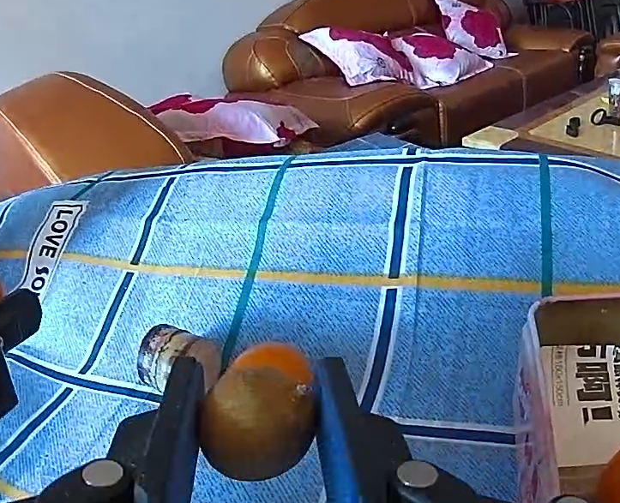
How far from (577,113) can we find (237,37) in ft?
5.52

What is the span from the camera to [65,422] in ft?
0.78

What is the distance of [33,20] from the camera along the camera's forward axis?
6.041ft

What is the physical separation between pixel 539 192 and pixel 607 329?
9.2 centimetres

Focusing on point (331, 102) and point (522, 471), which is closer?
point (522, 471)

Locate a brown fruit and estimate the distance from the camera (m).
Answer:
(258, 427), 0.102 m

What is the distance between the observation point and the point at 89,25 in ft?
6.58

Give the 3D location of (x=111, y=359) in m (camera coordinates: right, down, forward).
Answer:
(-0.110, 0.062, 0.277)

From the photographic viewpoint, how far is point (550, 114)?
1.54m

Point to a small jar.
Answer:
[172,354]

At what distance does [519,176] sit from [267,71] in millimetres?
2163

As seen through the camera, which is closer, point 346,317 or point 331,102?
point 346,317

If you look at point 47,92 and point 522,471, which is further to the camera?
point 47,92

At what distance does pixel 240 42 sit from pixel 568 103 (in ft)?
5.12

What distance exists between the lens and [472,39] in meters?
2.65

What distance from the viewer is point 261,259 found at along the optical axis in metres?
0.29

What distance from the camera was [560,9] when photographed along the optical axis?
10.370 ft

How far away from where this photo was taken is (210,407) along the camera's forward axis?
4.12 inches

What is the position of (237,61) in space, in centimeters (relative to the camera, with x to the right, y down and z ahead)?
(-33.1, -90.7, 238.3)
